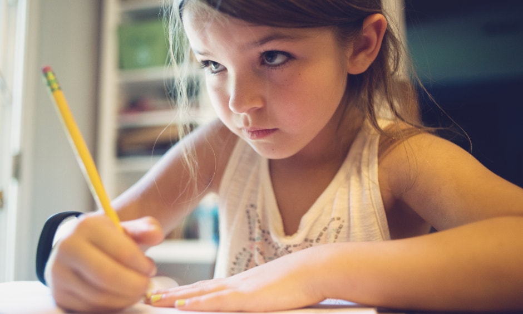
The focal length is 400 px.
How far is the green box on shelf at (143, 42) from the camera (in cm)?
174.0
